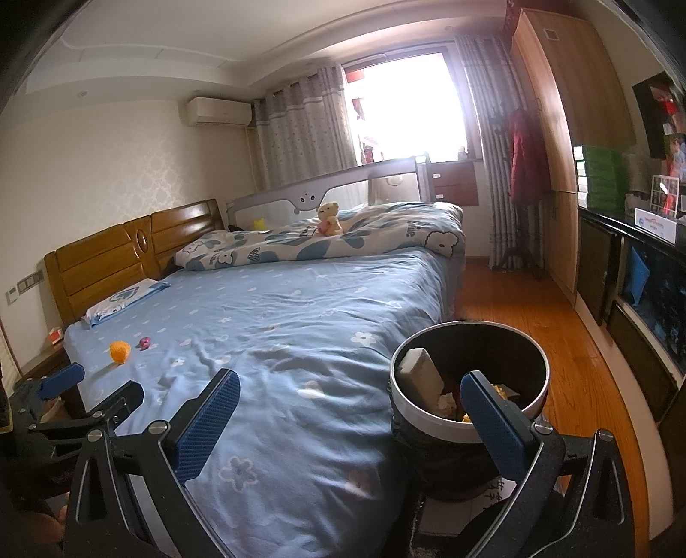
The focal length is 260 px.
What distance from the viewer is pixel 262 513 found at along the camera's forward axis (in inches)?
7.19

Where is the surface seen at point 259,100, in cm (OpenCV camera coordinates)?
(-97.0, -210.2, 221.0)

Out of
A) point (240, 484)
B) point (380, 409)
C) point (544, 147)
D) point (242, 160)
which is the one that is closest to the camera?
point (240, 484)

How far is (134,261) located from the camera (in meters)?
1.407

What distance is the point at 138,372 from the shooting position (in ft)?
1.494

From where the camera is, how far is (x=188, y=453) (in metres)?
0.064

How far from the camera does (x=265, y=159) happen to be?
249.1 centimetres

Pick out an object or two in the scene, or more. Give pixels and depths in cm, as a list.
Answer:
- bin [493,350]: 34.0 cm

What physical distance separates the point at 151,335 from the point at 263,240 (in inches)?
41.28

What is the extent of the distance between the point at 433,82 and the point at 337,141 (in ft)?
3.648

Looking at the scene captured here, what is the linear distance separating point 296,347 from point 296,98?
2.684 m

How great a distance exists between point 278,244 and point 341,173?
0.742 metres

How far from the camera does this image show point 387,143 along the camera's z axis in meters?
2.229

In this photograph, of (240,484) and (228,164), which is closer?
(240,484)

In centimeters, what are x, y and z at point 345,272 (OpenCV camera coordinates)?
(-0.7, -6.8, 89.5)

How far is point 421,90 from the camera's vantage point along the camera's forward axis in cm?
186.4

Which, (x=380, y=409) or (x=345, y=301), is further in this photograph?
(x=345, y=301)

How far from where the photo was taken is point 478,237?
218.3 cm
